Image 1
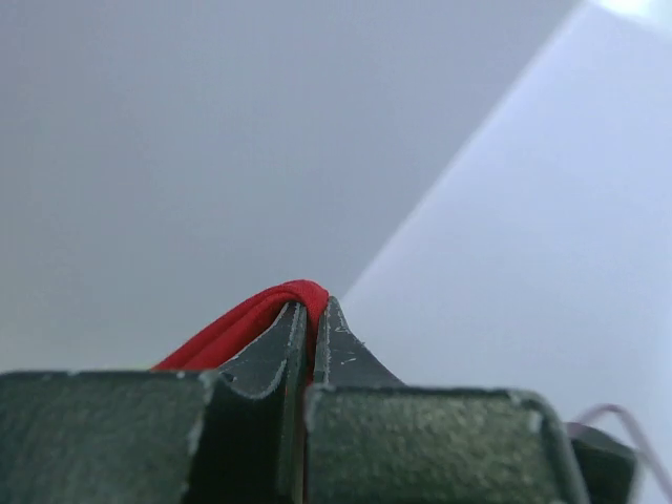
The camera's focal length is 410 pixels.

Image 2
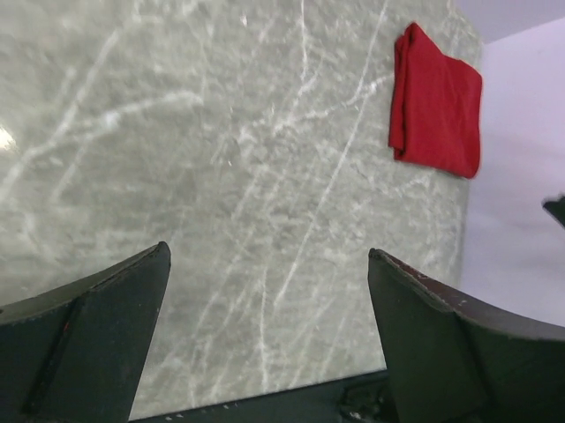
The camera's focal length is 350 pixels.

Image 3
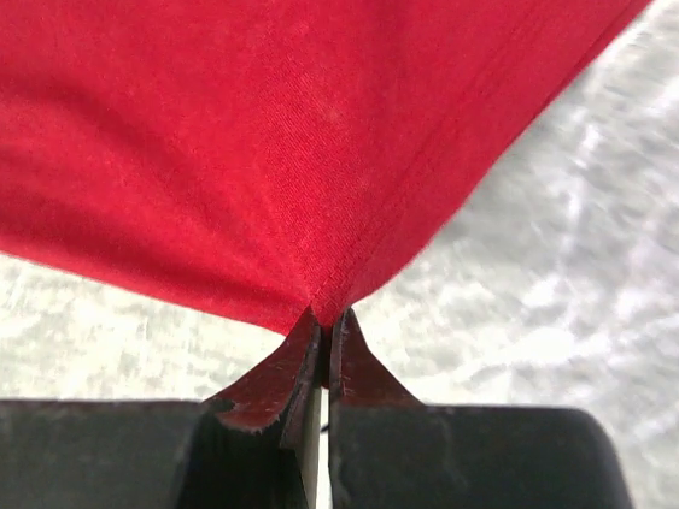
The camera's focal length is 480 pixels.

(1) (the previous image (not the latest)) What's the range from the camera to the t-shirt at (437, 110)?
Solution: 23.4 inches or so.
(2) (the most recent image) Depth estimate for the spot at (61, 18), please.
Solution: The depth is 6.9 inches.
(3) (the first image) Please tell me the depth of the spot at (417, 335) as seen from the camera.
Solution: It's about 33.9 inches away.
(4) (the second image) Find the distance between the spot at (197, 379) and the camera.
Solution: Its depth is about 13.8 inches.
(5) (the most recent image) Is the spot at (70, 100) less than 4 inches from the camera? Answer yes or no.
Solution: No.
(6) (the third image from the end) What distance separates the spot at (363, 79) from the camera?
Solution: Looks like 22.3 inches.
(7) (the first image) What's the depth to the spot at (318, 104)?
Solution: It's about 21.6 inches away.
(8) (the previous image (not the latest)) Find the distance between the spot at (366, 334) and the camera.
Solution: About 20.6 inches from the camera.
